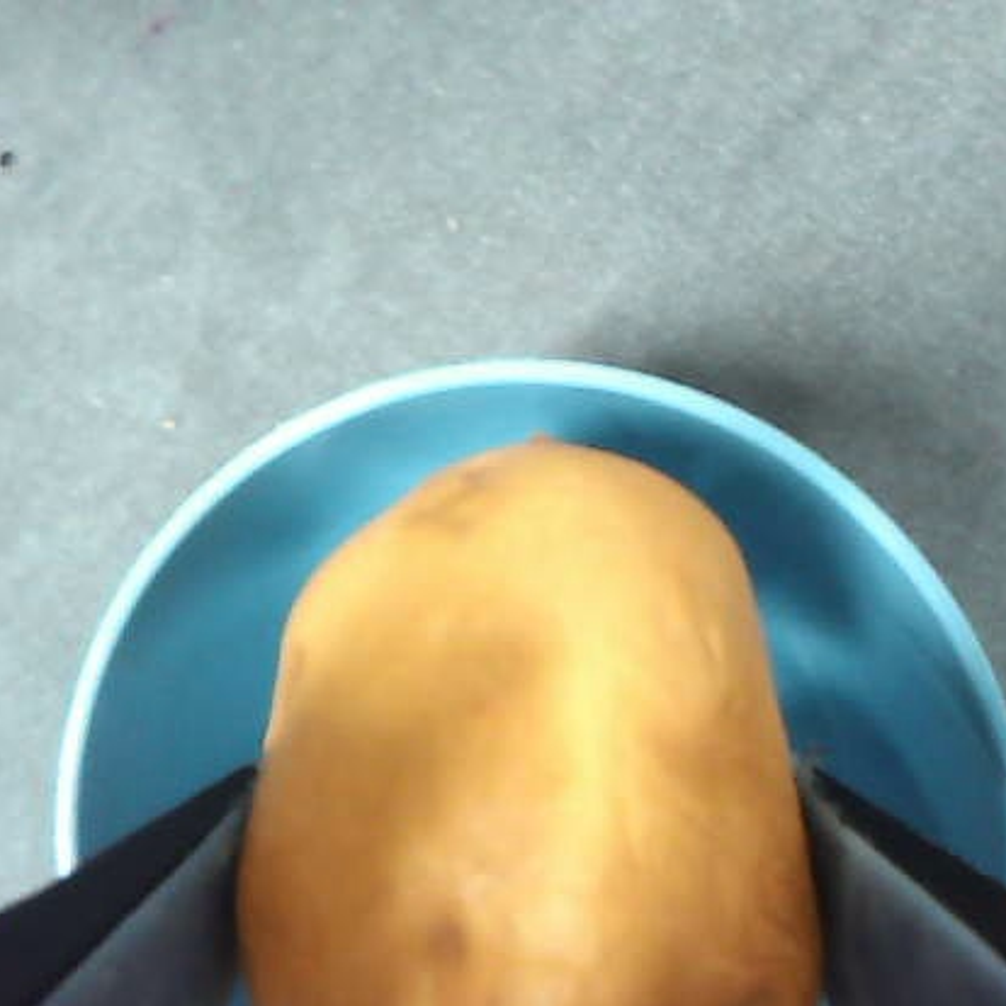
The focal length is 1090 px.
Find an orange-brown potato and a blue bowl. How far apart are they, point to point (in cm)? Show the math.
Orange-brown potato: at (528, 863), depth ≈ 8.8 cm
Blue bowl: at (890, 691), depth ≈ 15.3 cm
Offset across the image ≈ 5.0 cm
Depth offset = 15.3 − 8.8 = 6.5 cm
Straight-line distance = √(offset across the image² + depth offset²) = √(5.0² + 6.5²) = 8.2 cm
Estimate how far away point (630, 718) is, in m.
0.096
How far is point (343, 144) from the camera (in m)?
0.193
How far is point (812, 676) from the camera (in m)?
0.168
